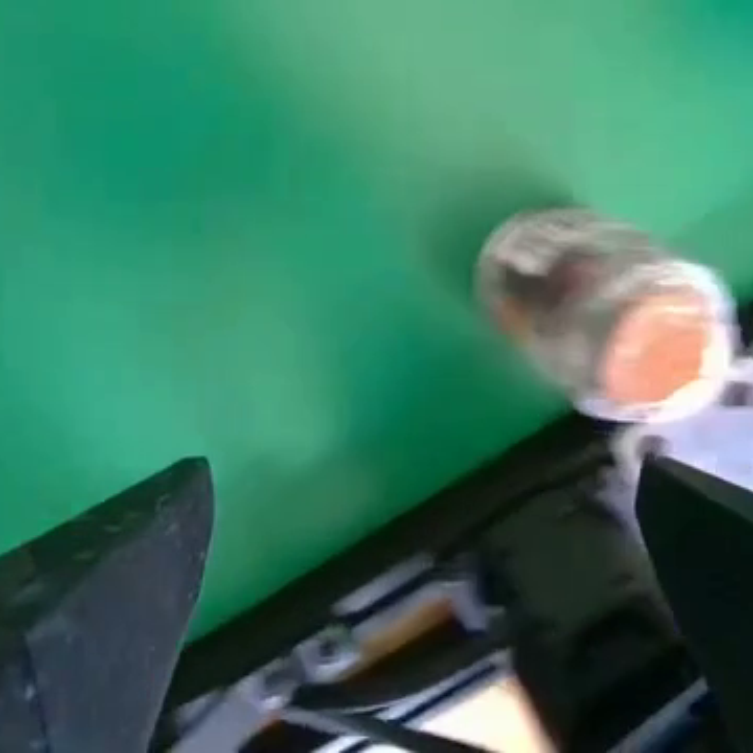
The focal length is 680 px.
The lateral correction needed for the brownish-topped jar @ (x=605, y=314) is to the right.
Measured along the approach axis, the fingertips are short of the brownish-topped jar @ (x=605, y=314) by 4 cm.
